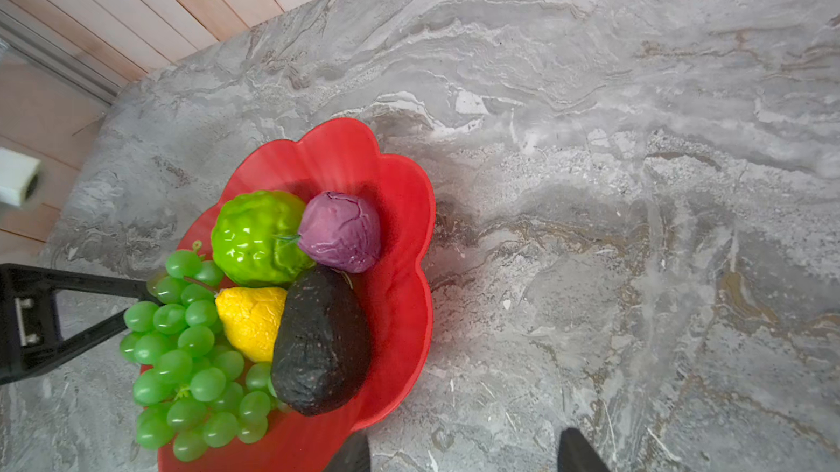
If the image were rotated 180 degrees, which side would the yellow lemon be on, left or right?
A) right
B) left
A
If this image were split down the middle into two tiles, which tile would hold the yellow lemon, left or right?
A) right
B) left
B
With a gradient filter shading the lower part of the frame, which of the purple ball or the yellow lemon receives heavier shading?
A) the yellow lemon
B) the purple ball
A
